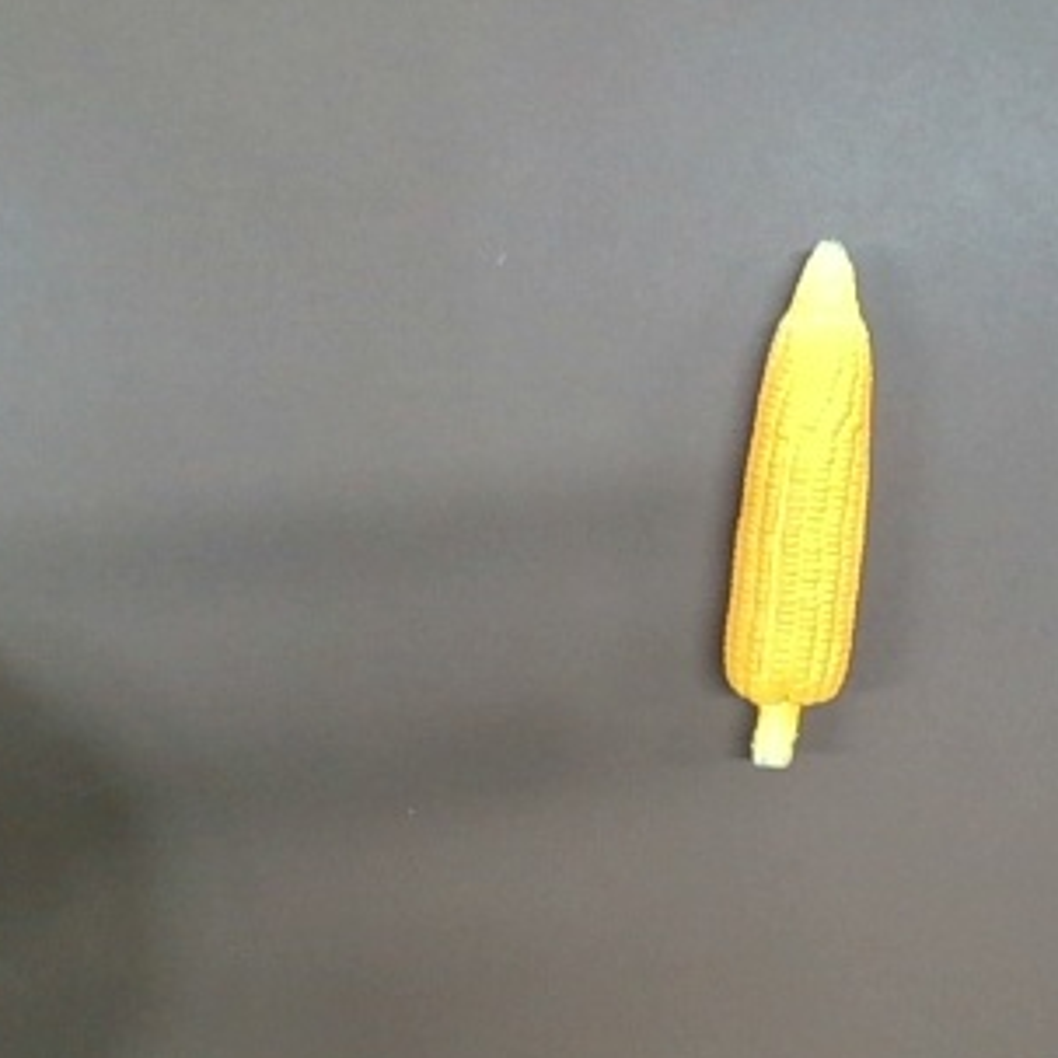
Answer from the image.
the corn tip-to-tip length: 8.3 inches.
